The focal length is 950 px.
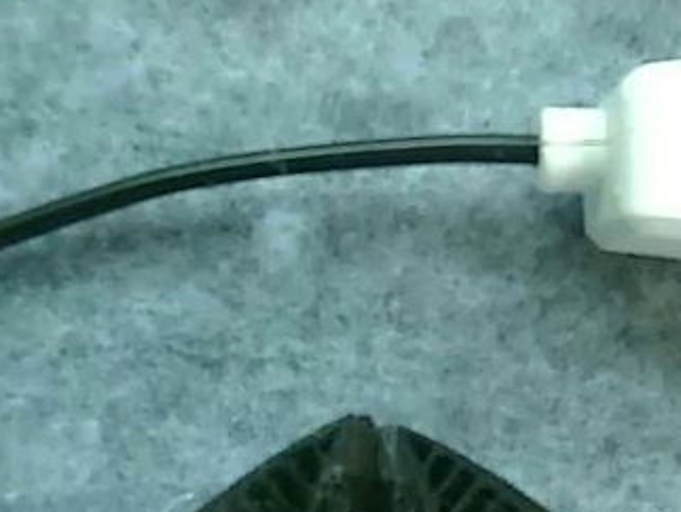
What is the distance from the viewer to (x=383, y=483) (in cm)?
11.4

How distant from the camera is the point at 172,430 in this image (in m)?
0.12

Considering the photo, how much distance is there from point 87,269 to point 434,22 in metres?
0.05

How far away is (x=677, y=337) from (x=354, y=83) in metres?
0.05

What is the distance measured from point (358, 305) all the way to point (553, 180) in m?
0.03

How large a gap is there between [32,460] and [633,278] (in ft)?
0.26

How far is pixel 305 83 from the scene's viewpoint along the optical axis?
12.4 cm

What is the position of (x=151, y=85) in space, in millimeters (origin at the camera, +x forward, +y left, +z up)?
(124, 24, 21)

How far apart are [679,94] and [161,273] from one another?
6.6cm

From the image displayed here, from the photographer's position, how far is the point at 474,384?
0.400 ft

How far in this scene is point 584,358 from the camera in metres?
0.12

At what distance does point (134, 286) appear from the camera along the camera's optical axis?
4.83 inches

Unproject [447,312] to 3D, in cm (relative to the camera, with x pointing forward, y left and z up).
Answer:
(12.2, -1.4, -0.7)

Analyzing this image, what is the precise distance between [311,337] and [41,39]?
0.164 feet

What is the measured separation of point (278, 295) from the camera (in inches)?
4.83

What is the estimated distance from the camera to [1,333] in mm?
123

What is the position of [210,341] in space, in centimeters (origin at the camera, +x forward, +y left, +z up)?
(12.2, 1.6, -1.1)

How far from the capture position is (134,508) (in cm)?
12.2
